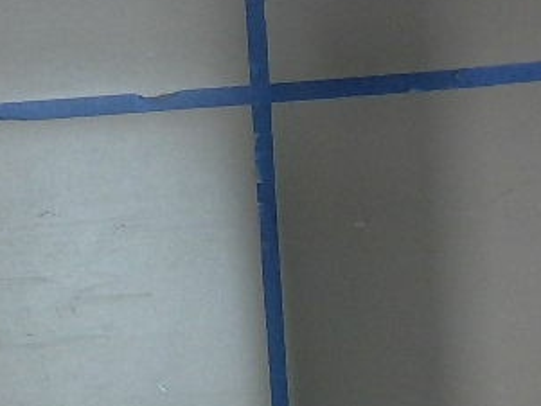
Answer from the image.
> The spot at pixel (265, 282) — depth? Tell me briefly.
Approximately 18 inches.
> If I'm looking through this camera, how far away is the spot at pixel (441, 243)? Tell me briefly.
It's 18 inches away.
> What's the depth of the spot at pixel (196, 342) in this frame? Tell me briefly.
Around 18 inches.
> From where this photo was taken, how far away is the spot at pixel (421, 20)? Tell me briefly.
The spot at pixel (421, 20) sits about 17 inches away.
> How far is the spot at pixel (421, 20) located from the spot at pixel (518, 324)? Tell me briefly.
Somewhere around 7 inches.
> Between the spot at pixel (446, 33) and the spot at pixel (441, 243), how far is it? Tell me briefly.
Somewhere around 4 inches.
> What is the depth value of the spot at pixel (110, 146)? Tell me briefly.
The camera is 17 inches from the spot at pixel (110, 146).
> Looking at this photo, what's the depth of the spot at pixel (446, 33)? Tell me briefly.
Approximately 17 inches.
